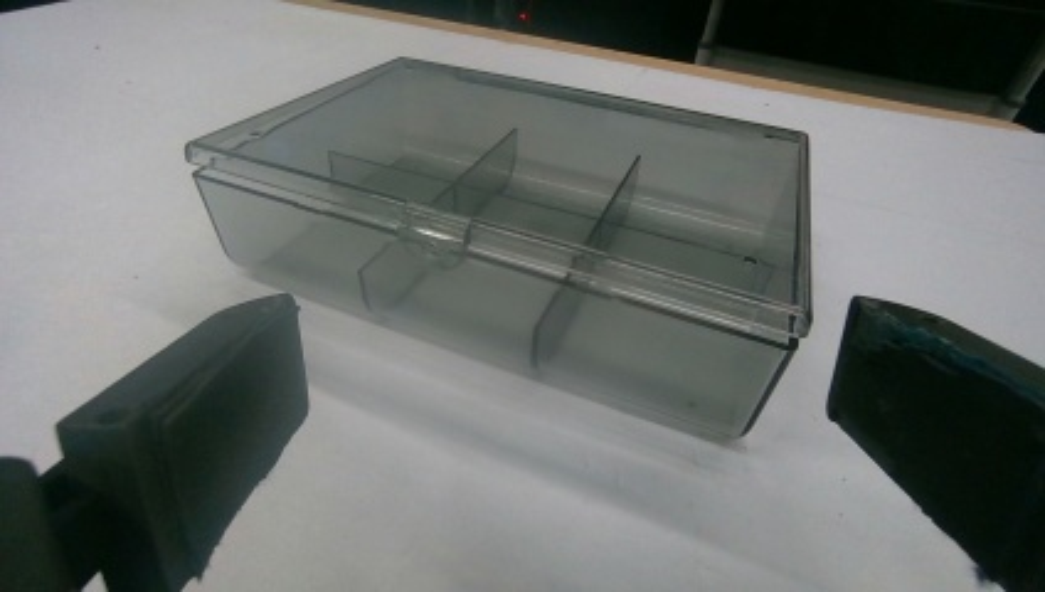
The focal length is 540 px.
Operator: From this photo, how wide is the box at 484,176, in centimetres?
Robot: That'd be about 17.9 centimetres.
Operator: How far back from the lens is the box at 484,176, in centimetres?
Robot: Roughly 23.4 centimetres from the viewpoint.
